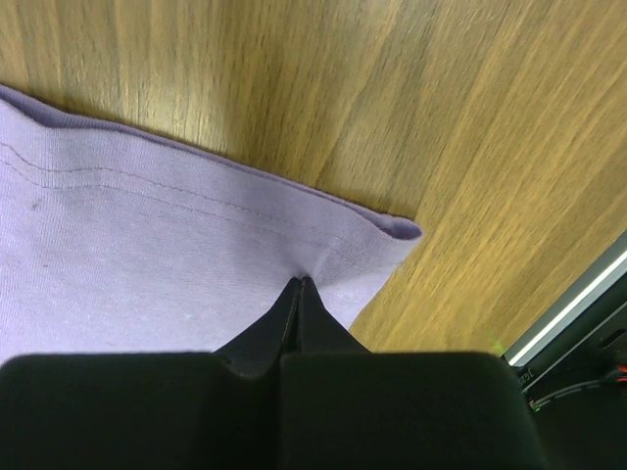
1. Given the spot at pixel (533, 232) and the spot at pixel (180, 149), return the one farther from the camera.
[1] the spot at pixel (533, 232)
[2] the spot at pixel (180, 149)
1
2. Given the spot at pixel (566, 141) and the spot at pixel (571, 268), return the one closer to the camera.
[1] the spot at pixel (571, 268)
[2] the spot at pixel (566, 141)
2
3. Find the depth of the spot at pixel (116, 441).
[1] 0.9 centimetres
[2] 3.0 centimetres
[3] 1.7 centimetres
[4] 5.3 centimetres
2
